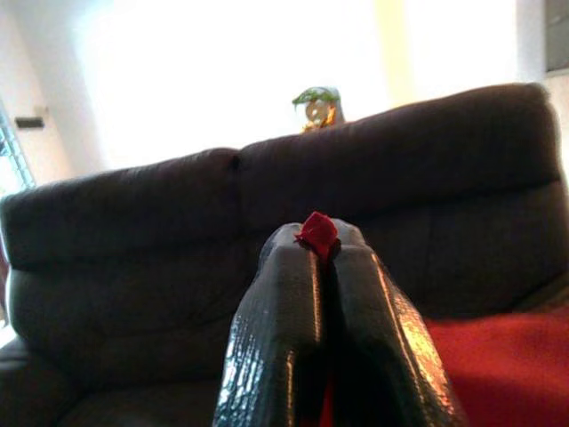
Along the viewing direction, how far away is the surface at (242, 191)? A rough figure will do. approx. 81 cm
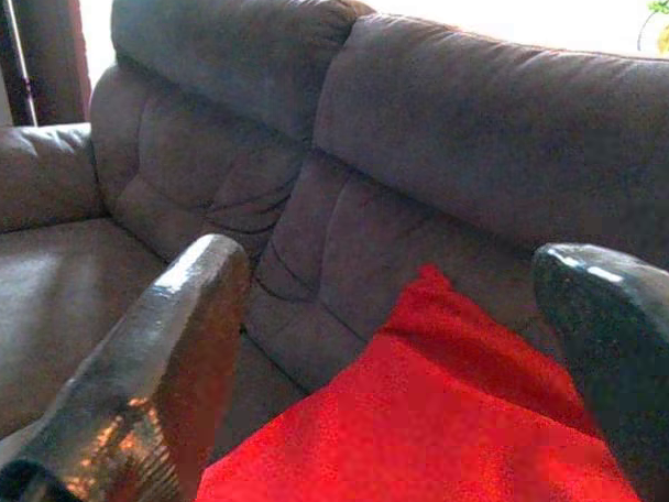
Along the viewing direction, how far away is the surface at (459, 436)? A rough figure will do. approx. 40 cm
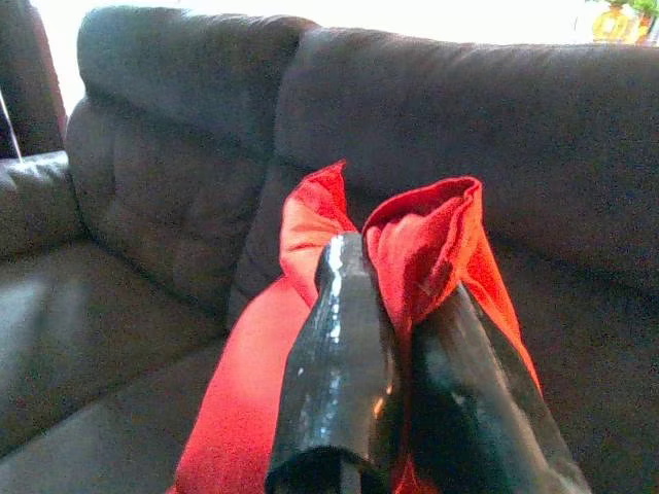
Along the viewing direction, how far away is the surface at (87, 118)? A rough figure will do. approx. 93 cm
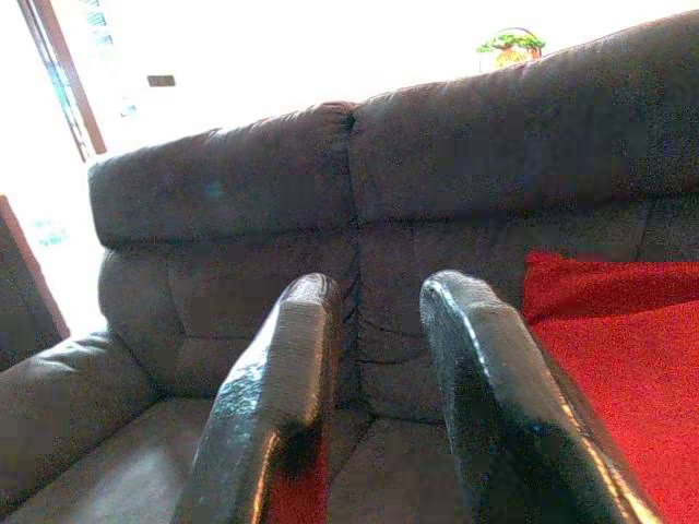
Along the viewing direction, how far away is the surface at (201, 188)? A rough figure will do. approx. 84 cm
